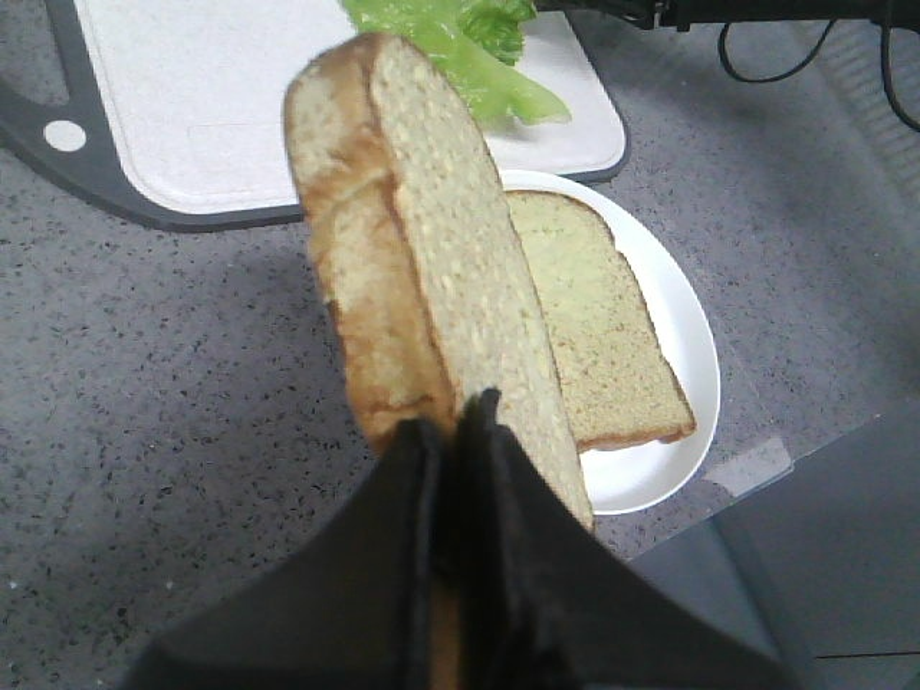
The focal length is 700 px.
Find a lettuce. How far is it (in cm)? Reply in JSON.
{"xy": [470, 36], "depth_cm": 41.6}
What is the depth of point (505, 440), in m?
0.107
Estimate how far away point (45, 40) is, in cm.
31.9
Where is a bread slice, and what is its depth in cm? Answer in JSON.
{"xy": [624, 396], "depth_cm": 34.4}
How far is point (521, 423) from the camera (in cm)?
14.3
